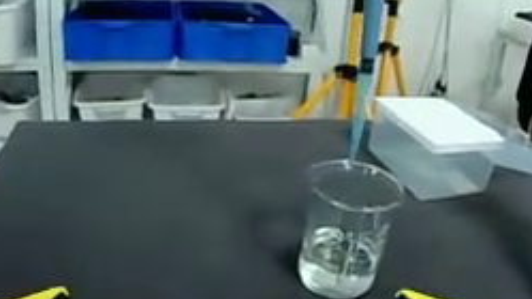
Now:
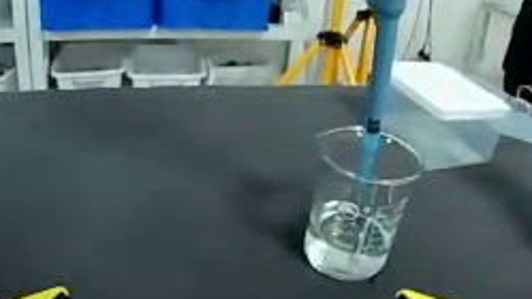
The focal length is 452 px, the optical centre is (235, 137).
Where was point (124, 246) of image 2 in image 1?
[136, 264]
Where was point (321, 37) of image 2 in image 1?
[338, 70]
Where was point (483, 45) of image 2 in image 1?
[500, 75]
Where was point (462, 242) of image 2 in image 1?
[450, 266]
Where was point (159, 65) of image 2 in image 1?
[179, 95]
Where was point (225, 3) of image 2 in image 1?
[244, 35]
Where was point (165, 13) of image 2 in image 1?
[186, 45]
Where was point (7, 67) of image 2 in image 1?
[30, 94]
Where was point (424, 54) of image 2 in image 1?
[440, 86]
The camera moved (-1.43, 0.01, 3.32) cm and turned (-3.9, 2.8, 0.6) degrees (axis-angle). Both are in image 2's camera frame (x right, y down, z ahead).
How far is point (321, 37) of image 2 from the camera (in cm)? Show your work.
Same point in image 1: (338, 70)
Lens distortion: small
Without the rotation = (338, 70) rotated by (3.9, -2.8, -0.6) degrees = (315, 38)
Shift in x = 315 - 321 = -6 px, too small to triangulate
Estimated depth ≈ 165.4 cm
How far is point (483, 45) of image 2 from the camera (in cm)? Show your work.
Same point in image 1: (500, 75)
Lens distortion: too large to triangulate
Estimated depth ≈ 231.9 cm
